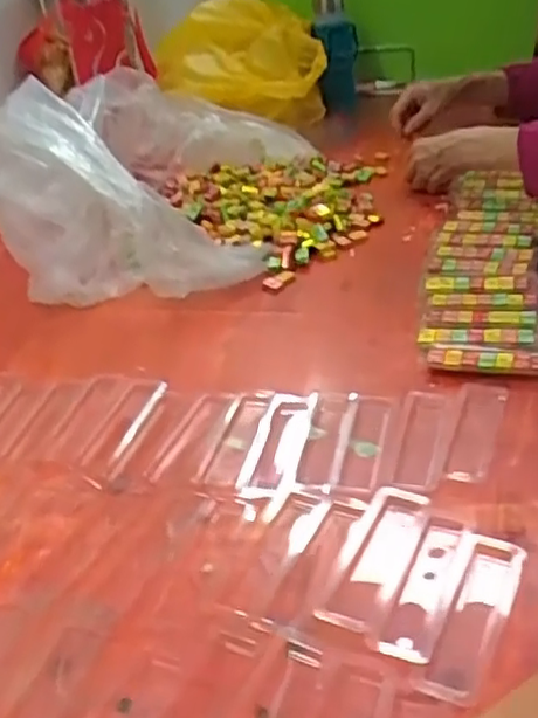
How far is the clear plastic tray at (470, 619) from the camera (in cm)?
52.9
